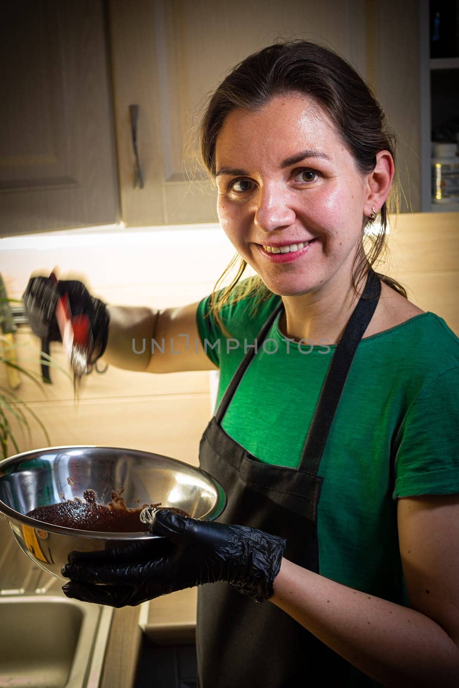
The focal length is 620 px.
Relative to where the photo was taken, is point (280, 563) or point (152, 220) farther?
point (152, 220)

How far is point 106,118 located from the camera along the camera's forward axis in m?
1.30

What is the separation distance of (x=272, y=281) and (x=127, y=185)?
0.59m

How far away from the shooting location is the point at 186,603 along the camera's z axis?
1.49 m

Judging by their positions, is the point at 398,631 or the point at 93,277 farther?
the point at 93,277

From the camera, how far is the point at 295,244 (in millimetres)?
844

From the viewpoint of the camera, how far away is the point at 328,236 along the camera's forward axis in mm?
841

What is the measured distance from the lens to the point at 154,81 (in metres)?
1.30

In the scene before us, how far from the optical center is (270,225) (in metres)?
0.83

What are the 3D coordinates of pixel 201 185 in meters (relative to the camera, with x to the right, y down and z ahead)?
(-0.06, -0.35, 1.35)

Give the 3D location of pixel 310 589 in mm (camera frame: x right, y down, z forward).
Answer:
(99, 298, 753)

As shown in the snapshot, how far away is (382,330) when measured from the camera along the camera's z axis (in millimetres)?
890

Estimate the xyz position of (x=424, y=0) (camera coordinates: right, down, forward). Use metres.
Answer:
(0.40, -0.70, 1.27)

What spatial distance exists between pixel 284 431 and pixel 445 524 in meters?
0.28

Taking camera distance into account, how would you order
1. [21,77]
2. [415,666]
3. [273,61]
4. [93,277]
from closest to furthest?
[415,666], [273,61], [21,77], [93,277]

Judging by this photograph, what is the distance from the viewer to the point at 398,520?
2.57ft

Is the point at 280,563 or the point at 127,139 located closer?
the point at 280,563

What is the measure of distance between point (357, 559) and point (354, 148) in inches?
22.3

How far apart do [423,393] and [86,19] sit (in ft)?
3.35

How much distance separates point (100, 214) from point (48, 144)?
7.0 inches

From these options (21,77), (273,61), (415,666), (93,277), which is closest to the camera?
(415,666)

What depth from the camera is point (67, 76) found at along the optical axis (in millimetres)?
1276

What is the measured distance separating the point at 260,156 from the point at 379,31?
0.68 metres
